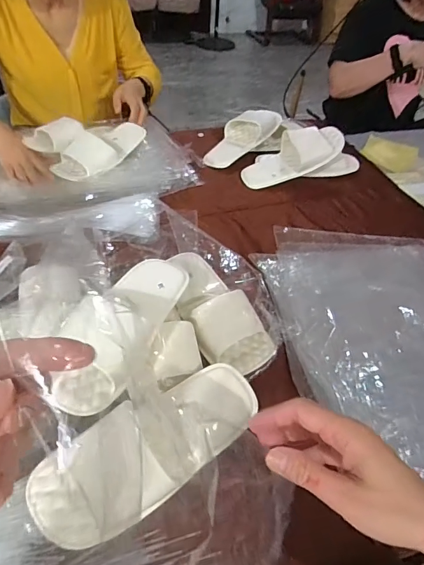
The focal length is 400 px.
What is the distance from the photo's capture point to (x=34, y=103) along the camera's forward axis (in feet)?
3.66

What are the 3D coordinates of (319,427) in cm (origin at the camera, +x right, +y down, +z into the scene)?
(7.8, 10.5, 29.3)

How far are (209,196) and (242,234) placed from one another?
0.475 ft

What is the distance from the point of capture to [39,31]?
39.63 inches

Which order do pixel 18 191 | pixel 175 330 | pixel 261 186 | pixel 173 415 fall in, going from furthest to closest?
pixel 261 186, pixel 18 191, pixel 175 330, pixel 173 415

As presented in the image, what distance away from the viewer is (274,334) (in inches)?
22.07

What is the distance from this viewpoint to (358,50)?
1.53m

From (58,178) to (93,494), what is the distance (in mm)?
652

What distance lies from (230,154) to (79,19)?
542 mm

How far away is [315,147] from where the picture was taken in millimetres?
872

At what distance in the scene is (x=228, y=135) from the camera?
1.00m

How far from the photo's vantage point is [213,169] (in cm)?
91.3

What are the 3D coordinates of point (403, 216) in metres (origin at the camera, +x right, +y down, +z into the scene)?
(0.407, -0.140, 0.851)

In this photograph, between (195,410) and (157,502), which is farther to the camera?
(195,410)

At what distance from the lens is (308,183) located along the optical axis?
3.002 ft

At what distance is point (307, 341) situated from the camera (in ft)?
1.77

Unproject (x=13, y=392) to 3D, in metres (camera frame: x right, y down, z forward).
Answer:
(-0.094, 0.052, 0.189)

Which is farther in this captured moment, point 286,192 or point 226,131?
point 226,131

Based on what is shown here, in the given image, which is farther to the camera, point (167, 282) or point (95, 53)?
point (95, 53)

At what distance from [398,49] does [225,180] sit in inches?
29.07

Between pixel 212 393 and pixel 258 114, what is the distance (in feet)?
2.62

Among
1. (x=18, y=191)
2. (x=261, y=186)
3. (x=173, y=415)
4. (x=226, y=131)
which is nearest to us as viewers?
(x=173, y=415)

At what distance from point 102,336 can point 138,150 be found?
580 mm
